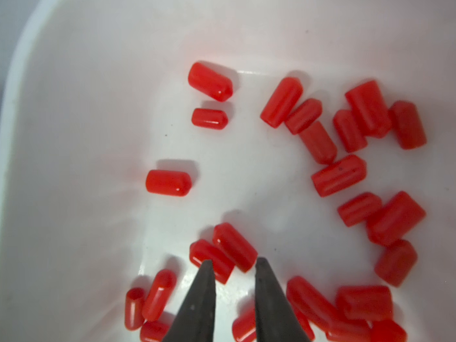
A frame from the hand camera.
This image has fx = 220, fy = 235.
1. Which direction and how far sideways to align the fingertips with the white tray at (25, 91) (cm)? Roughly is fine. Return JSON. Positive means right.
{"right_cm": -6}
